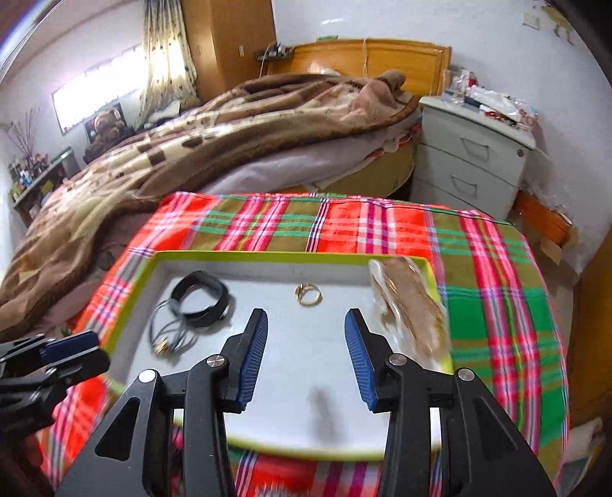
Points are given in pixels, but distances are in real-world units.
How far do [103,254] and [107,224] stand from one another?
0.213ft

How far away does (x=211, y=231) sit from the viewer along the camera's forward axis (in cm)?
28.2

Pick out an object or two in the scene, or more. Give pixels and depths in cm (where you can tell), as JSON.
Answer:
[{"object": "black wristband", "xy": [201, 296], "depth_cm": 21.5}, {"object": "gold ring", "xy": [308, 295]}, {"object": "pale flower pendant", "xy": [168, 337], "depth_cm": 17.1}, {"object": "plaid cloth", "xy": [497, 275], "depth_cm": 19.4}, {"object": "grey nightstand", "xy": [470, 156], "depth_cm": 54.9}]

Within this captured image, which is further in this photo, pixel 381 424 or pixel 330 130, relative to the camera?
pixel 330 130

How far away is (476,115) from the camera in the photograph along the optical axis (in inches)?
18.31

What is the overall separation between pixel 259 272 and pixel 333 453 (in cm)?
16.6

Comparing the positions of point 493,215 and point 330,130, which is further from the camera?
point 493,215

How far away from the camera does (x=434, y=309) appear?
134 mm

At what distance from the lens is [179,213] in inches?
12.40

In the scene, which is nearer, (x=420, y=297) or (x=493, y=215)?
(x=420, y=297)

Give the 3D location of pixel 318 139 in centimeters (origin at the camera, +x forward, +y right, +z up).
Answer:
(49.6, 3.2, 27.1)

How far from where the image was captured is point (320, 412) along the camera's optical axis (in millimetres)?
139

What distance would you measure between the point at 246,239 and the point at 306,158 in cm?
32.0

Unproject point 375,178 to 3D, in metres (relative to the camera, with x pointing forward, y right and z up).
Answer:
(0.677, 0.218, 0.242)

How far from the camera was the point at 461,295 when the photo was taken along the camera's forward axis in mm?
189

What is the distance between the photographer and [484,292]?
0.185 m

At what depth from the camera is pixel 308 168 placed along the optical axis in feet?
1.665

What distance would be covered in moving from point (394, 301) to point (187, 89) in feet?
8.616
